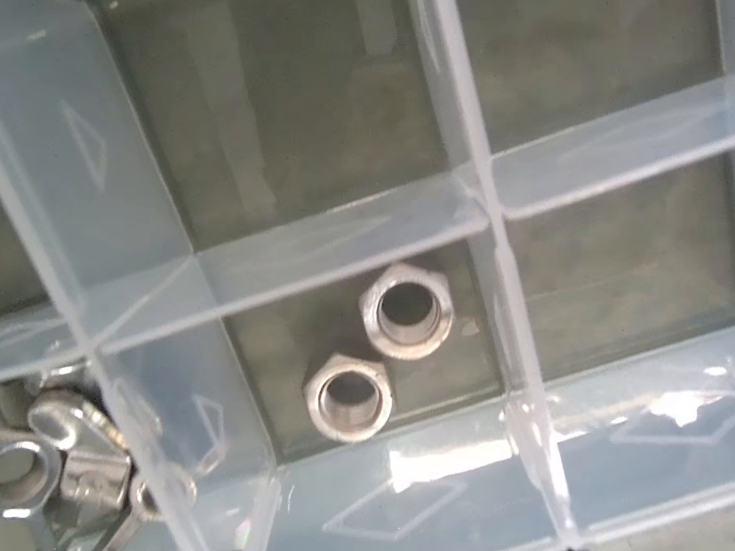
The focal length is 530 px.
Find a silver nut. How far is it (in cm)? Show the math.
Location: (406, 304)
Edges: (362, 319), (452, 302)
Size in the image = √((452 − 362)² + (319 − 302)²) = 92 px
Actual size ≈ 2.5 cm
Distance = focal length × actual size ÷ size in the image = 530 × 2.5 ÷ 92 = 14.4 cm
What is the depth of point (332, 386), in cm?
15.6
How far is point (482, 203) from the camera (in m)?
0.09
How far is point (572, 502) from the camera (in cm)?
11.1
